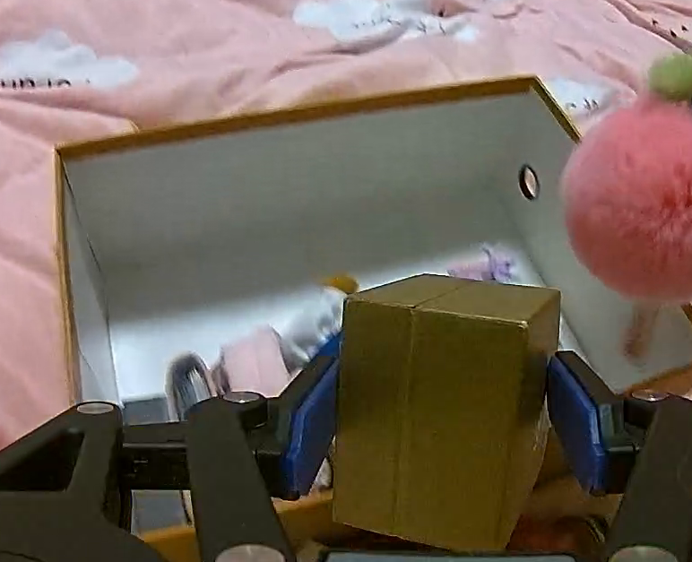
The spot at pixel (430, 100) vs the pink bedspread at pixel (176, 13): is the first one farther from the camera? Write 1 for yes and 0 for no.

0

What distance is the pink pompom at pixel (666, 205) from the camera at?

approx. 19.2 cm

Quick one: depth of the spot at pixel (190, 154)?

approx. 36.9 cm

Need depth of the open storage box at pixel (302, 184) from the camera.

approx. 41.8 cm

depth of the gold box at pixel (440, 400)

approx. 14.2 cm

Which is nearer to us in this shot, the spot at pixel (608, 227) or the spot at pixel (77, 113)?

the spot at pixel (608, 227)

